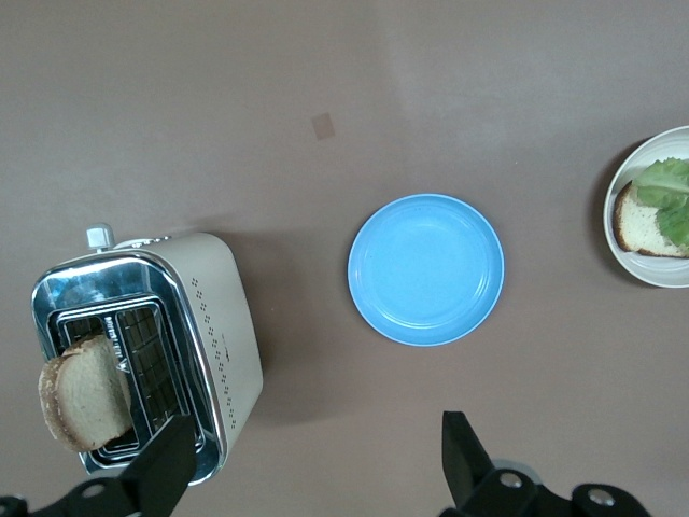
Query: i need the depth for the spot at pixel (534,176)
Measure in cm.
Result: 52.9 cm from the camera.
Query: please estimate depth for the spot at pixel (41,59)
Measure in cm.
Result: About 52.3 cm from the camera.
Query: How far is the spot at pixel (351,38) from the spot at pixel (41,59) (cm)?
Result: Best guess: 39.2 cm.
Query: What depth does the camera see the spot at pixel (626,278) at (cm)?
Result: Estimated at 54.8 cm.
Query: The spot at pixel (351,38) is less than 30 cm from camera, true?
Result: no
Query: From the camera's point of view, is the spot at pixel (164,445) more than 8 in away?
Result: no
